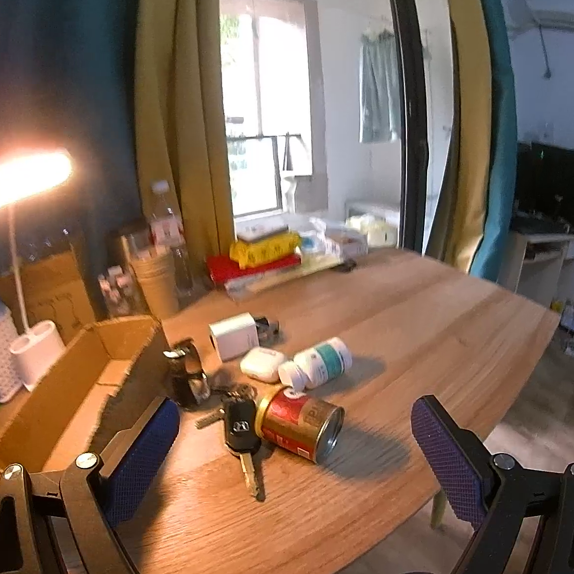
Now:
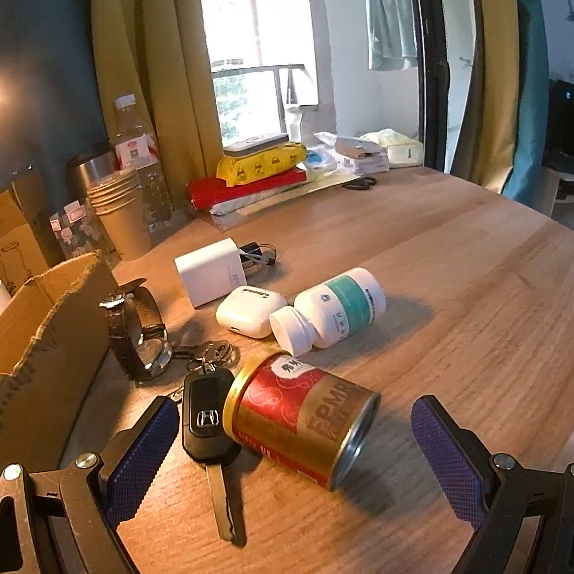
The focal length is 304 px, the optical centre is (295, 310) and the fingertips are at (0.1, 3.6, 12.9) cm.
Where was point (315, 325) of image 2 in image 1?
[307, 373]
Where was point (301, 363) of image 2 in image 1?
[299, 392]
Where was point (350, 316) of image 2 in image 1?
[328, 368]
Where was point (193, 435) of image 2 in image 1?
[233, 436]
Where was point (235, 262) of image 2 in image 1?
[253, 331]
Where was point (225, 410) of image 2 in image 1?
[257, 417]
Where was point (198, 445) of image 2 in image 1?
[236, 442]
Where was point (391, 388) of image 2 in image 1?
[353, 412]
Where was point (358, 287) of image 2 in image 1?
[334, 350]
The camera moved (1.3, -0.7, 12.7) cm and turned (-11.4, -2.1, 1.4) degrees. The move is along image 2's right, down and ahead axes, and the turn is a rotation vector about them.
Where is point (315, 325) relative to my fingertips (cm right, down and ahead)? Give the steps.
In image 1: (307, 373)
Lens distortion: too large to triangulate
Depth by eye: about 19.5 cm
Right of the camera = (x - centre x) * depth / focal length = (315 - 295) * 19.5 / 304 = 1.3 cm
Down from the camera = (y - centre y) * depth / focal length = (325 - 310) * 19.5 / 304 = 1.0 cm
From the fingertips = (right, down, depth) - fingertips = (1.3, 1.0, 19.5) - (0.1, 3.6, 12.9) = (1.2, -2.6, 6.6) cm
If I closed now, would that point be between the fingertips? no
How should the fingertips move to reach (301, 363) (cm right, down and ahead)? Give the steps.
In image 1: (299, 392)
Lens distortion: too large to triangulate
Depth by eye: about 15.0 cm
Right of the camera = (x - centre x) * depth / focal length = (301 - 295) * 15.0 / 304 = 0.3 cm
Down from the camera = (y - centre y) * depth / focal length = (363 - 310) * 15.0 / 304 = 2.6 cm
From the fingertips = (right, down, depth) - fingertips = (0.3, 2.6, 15.0) - (0.1, 3.6, 12.9) = (0.2, -1.0, 2.1) cm
If I closed now, would that point be between the fingertips? no
